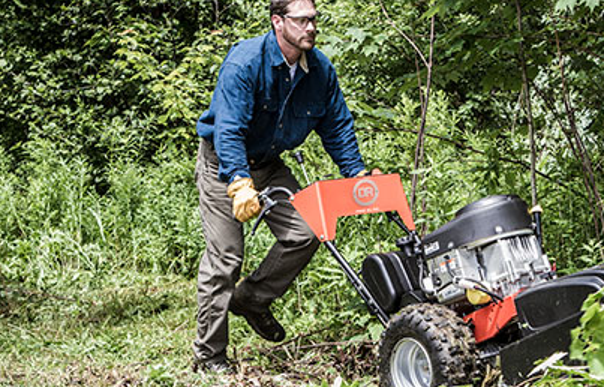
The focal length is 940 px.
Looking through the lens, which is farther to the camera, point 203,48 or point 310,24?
point 203,48

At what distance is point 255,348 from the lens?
5.60 m

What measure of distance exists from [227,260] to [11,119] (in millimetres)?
10354

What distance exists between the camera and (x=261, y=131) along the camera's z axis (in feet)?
16.0

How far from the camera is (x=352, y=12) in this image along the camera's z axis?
878 cm

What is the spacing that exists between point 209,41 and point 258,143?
28.7 ft

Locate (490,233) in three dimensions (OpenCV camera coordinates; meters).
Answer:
(0.78, 0.16, 3.87)

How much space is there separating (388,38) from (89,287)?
3719mm

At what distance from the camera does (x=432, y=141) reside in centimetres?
617

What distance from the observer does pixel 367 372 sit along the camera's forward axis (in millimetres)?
4946

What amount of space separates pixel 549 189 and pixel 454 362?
256 cm

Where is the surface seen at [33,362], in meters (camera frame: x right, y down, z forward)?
(-1.57, 0.99, 5.64)

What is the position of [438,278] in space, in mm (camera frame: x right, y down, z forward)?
(603, 374, 4136)

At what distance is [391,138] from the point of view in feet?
22.8

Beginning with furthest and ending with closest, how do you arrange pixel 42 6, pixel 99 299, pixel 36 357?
pixel 42 6 → pixel 99 299 → pixel 36 357

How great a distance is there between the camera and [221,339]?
5.09 m

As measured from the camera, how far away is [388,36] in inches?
228

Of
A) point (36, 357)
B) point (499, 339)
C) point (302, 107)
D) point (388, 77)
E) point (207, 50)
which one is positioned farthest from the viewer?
point (207, 50)

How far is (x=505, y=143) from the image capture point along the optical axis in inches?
244

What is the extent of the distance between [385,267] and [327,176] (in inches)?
84.2

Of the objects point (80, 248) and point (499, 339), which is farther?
point (80, 248)

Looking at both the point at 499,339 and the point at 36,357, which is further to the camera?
the point at 36,357

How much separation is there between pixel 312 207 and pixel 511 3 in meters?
1.86
